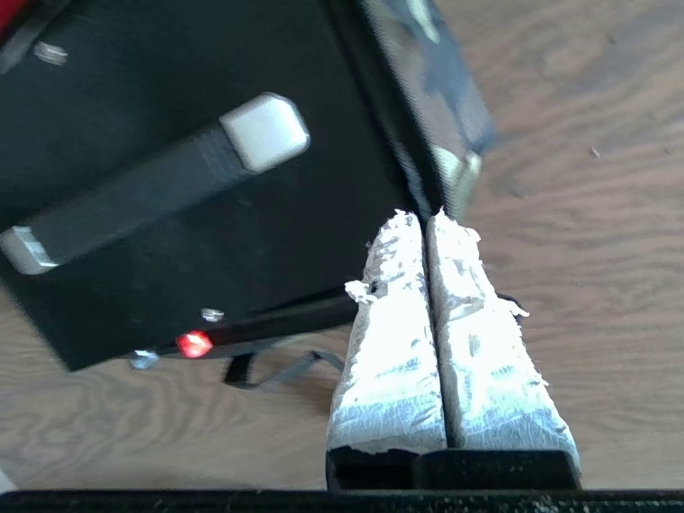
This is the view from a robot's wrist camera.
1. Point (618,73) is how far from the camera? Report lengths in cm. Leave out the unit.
28.5
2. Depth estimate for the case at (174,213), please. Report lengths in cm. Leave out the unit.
24.5
